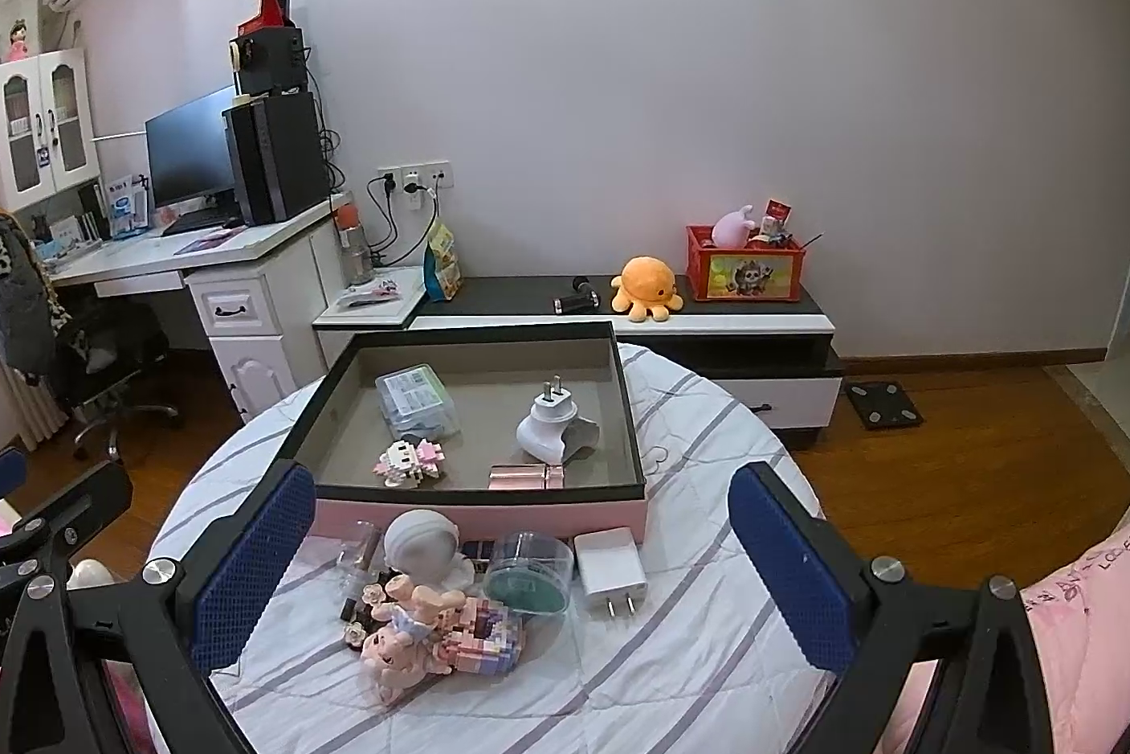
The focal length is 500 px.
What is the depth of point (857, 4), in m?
1.012
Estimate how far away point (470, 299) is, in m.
1.471
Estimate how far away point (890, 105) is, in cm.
113.5
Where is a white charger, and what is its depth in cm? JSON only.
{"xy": [609, 563], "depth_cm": 28.8}
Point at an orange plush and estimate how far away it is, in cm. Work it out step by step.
Location: (646, 284)
Edges: (647, 256), (647, 315)
Apparent span = 315 - 256 = 59 px
Real span ≈ 15.4 cm
Depth = focal length · real span / apparent span = 500 · 15.4 / 59 = 130.5 cm
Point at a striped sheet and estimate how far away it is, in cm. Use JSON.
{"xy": [668, 709], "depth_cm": 20.3}
